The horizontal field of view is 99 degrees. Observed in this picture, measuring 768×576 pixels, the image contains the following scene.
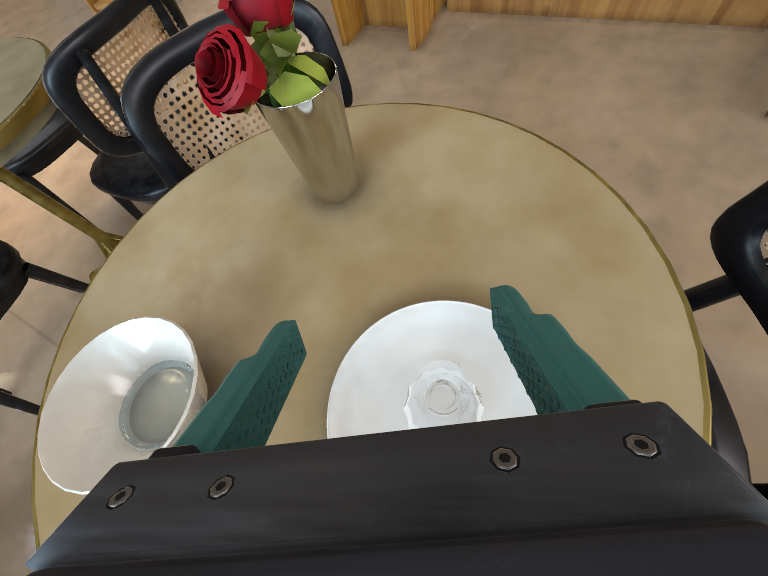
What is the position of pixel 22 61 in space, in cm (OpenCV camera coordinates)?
(-88.3, -55.3, 79.6)

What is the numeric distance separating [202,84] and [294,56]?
9.2 cm

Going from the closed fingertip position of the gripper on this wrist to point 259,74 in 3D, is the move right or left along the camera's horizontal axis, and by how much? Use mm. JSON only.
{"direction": "left", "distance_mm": 101}

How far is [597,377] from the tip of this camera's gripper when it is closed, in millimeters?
86

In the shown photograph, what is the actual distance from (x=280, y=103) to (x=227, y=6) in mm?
71

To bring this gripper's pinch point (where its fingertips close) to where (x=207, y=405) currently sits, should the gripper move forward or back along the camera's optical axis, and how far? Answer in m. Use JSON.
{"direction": "back", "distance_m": 0.048}

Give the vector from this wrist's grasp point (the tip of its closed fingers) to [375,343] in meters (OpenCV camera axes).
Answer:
(-0.012, 0.037, 0.157)

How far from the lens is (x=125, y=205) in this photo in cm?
116.5

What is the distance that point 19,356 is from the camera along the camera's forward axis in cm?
133.8

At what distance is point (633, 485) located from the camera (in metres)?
0.05

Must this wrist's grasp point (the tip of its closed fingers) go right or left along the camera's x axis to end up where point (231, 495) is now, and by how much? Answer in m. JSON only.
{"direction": "left", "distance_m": 0.031}

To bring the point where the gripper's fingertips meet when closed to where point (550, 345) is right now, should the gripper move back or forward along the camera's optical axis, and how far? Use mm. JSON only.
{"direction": "back", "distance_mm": 55}

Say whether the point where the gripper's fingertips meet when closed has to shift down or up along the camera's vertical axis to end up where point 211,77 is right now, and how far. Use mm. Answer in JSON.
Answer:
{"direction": "up", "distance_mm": 172}

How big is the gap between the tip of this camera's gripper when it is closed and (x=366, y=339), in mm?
161

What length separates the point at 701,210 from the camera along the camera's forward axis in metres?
1.14

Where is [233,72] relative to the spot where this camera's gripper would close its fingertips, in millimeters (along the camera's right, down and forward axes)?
(-116, -177, 91)

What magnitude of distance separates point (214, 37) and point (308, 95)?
0.260 ft

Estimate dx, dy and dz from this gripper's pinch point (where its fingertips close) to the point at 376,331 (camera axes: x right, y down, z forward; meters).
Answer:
(-0.011, 0.025, 0.158)

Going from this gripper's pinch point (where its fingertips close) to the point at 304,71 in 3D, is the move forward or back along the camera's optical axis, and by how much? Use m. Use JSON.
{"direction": "forward", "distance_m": 0.139}

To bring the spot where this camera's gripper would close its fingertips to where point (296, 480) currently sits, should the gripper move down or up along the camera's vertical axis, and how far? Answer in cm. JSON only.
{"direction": "down", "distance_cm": 1.8}
